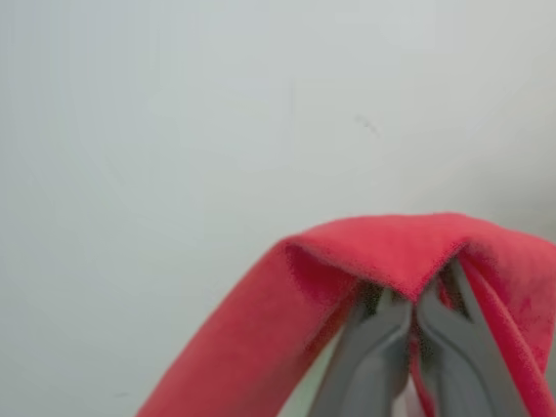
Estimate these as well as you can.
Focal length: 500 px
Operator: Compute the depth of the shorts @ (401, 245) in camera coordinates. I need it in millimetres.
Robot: 87 mm
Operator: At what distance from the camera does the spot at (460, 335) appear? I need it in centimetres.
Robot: 7.1 cm
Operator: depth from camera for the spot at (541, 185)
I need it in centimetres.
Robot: 90.4 cm
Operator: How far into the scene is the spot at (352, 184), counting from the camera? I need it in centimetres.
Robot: 67.2 cm
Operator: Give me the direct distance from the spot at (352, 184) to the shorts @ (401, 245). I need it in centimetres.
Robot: 59.1 cm
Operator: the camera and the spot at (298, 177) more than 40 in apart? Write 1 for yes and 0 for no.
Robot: 0
